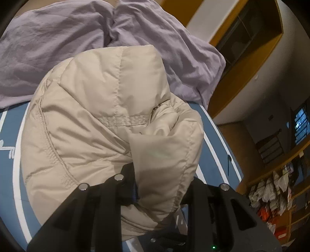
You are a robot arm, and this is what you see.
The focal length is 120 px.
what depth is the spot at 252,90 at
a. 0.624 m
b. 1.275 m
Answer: b
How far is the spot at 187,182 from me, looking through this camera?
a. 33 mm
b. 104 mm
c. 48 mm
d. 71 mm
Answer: d
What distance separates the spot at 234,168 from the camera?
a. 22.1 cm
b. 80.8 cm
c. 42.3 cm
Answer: c
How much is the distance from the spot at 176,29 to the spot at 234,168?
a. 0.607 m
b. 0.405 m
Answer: a
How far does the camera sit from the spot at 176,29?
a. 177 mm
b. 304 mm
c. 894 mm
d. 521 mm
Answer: b
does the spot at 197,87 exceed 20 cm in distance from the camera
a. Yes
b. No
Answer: a
